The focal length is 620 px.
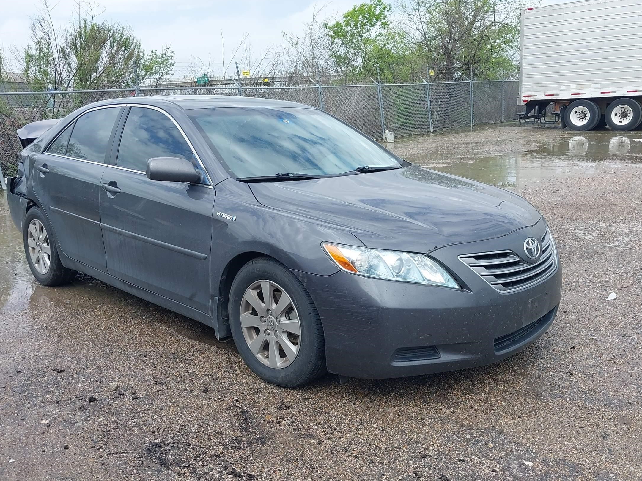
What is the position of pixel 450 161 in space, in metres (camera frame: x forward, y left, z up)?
(14.32, -2.98, 1.81)

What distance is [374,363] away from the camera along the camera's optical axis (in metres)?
3.09

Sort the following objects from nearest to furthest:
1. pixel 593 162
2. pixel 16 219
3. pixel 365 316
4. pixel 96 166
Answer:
pixel 365 316 → pixel 96 166 → pixel 16 219 → pixel 593 162

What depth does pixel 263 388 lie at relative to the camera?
3.51 m

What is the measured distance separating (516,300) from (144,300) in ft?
10.0

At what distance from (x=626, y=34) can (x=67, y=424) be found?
71.2 ft

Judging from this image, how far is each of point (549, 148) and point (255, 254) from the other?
1480 cm

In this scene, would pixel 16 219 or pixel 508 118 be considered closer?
pixel 16 219

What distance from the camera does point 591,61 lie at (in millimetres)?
20744

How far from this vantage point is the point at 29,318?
4.79 m

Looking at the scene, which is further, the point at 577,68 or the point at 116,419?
the point at 577,68

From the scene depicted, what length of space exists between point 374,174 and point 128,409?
84.0 inches

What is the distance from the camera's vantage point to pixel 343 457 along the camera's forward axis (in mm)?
2839

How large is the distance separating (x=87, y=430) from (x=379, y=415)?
1472 millimetres

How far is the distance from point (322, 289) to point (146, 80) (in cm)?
1410

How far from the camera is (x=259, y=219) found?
134 inches

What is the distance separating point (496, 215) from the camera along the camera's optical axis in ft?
11.5

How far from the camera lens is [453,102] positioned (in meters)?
24.4

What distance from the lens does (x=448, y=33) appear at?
91.4 ft

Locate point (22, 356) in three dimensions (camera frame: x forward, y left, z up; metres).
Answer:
(4.08, 1.95, -0.76)

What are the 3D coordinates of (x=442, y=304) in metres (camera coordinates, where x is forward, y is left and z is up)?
(3.01, -0.59, -0.31)

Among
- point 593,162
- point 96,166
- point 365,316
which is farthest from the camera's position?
point 593,162

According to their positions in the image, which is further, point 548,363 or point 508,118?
point 508,118
